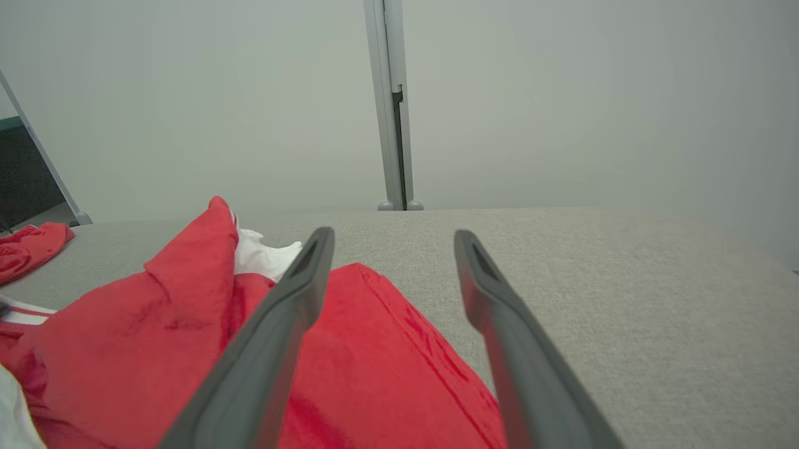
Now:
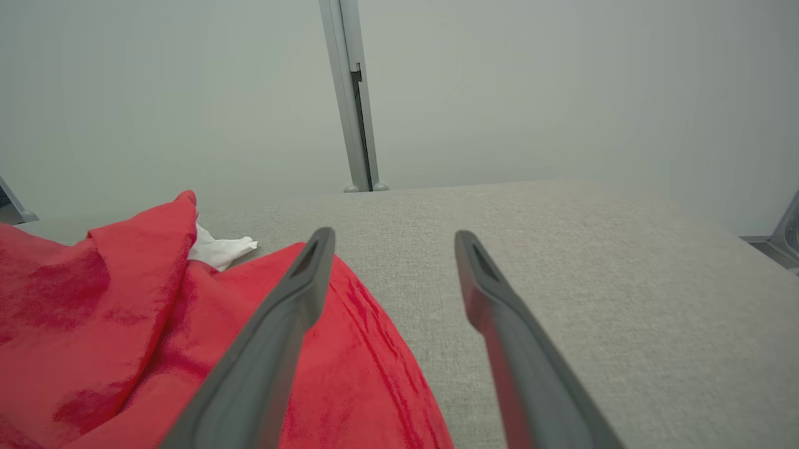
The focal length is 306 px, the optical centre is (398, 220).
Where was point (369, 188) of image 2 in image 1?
[404, 205]
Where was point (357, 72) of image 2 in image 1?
[398, 93]
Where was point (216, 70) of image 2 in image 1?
[265, 89]
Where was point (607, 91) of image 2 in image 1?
[651, 117]
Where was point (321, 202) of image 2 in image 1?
[364, 220]
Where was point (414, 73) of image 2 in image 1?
[454, 96]
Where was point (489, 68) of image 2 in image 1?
[530, 91]
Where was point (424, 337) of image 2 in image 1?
[477, 365]
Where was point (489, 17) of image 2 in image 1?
[532, 43]
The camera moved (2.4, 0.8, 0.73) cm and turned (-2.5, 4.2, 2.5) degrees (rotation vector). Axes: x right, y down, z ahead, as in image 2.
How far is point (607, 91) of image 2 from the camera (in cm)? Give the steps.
Same point in image 1: (651, 117)
Lens distortion: small
Corrected for the turn = (651, 117) rotated by (2.5, -4.2, -2.5) degrees = (614, 98)
Disparity in x = 614 - 607 = 7 px, too small to triangulate
Depth by eye: about 57.8 cm
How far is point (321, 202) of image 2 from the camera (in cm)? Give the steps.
Same point in image 1: (364, 220)
Lens distortion: small
Corrected for the turn = (364, 220) rotated by (2.5, -4.2, -2.5) degrees = (341, 209)
Disparity in x = 341 - 321 = 20 px
Pixels from centre = 341 - 398 = -57 px
Depth = (focal length * move right - pixels from centre * move ahead) / disparity = (306 * 2.4 - (-57) * 0.73) / 20 = (734.4 - (-41.61)) / 20 = 776.01 / 20 = 38.8 cm
